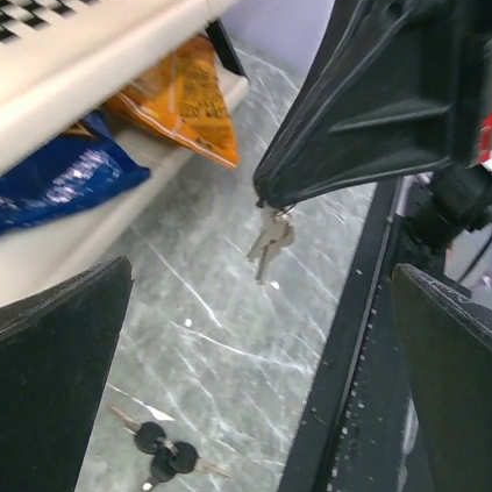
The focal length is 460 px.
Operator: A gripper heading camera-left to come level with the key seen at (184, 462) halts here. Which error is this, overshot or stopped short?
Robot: Stopped short
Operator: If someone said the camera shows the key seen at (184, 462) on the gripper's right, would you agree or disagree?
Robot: Disagree
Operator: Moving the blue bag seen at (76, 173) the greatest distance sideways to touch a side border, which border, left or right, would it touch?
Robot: Right
